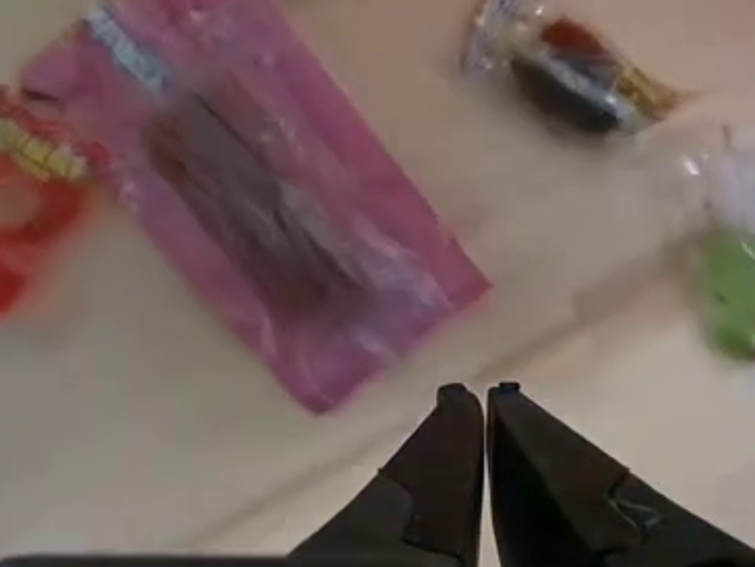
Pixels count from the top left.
the red packet at pixel (255, 176) left-right relation to gripper: Left
the red packet at pixel (255, 176) approach depth from the jaw tips: 71 mm
Gripper-view vertical move to the red packet at pixel (255, 176): Up
